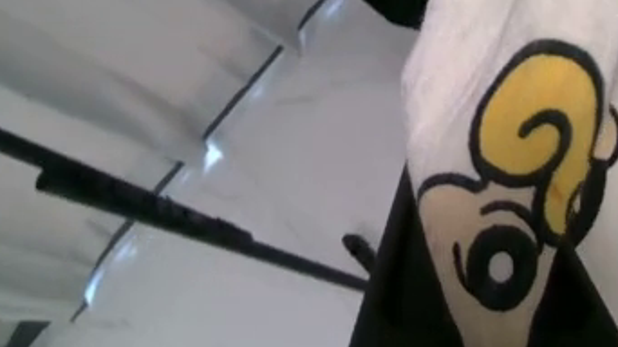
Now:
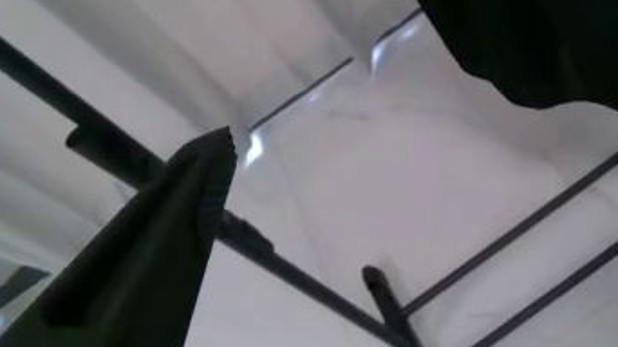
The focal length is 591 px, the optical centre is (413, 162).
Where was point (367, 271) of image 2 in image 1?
[348, 240]
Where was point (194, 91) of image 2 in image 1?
[138, 114]
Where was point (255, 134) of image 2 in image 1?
[210, 140]
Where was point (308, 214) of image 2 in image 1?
[278, 201]
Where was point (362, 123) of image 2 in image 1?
[307, 104]
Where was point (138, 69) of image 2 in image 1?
[78, 106]
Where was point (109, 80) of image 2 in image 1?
[52, 124]
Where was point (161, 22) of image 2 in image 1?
[88, 56]
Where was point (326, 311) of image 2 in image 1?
[318, 285]
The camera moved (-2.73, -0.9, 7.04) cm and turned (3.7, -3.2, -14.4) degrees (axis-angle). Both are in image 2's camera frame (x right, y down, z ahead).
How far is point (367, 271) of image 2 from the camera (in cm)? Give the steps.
In image 1: (348, 240)
Lens distortion: small
Corrected for the turn = (348, 240) rotated by (-3.7, 3.2, 14.4) degrees = (358, 264)
Shift in x = 358 - 367 = -9 px, too small to triangulate
Depth ≈ 119.6 cm
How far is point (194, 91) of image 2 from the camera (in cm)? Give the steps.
In image 1: (138, 114)
Lens distortion: small
Corrected for the turn = (138, 114) rotated by (-3.7, 3.2, 14.4) degrees = (194, 92)
Shift in y = 92 - 91 = 1 px, too small to triangulate
Depth ≈ 142.1 cm
